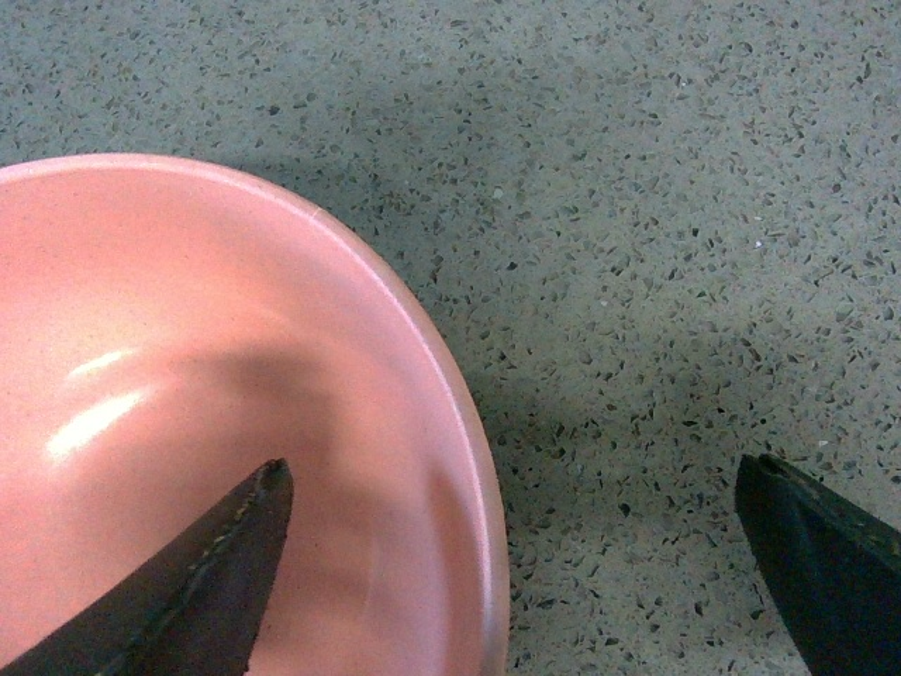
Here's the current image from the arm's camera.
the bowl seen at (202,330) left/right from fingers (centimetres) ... left 6.6
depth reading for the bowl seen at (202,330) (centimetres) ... 13.0
